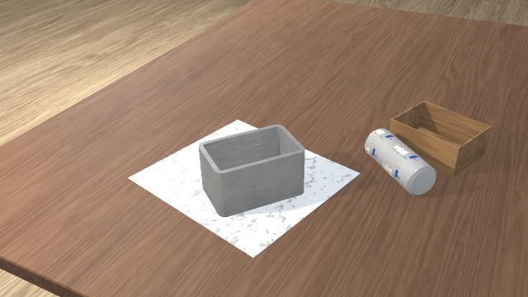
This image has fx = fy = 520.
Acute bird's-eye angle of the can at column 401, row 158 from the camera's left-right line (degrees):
69
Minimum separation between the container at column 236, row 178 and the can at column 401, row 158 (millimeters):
136
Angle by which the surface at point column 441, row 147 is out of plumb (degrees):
0
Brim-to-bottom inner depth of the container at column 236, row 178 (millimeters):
73
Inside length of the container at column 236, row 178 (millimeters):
130
